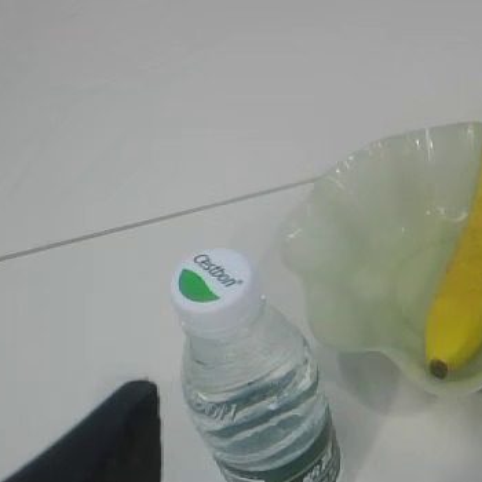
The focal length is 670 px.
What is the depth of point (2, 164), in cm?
62.4
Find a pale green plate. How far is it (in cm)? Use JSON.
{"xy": [371, 240], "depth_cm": 47.5}
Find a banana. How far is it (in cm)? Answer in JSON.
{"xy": [481, 270], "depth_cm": 41.1}
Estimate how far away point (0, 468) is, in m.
0.406
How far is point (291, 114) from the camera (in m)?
0.617
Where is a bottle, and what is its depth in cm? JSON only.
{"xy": [251, 389], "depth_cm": 26.6}
